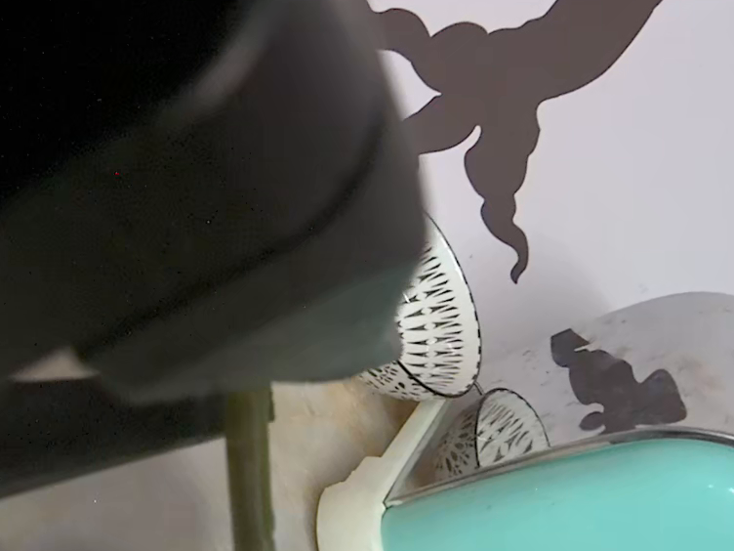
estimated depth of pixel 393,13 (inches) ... 19.5
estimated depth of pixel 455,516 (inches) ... 10.2
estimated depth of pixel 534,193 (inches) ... 19.8
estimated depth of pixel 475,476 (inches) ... 10.5
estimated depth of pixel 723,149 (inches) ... 18.0
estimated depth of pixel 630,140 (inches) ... 18.7
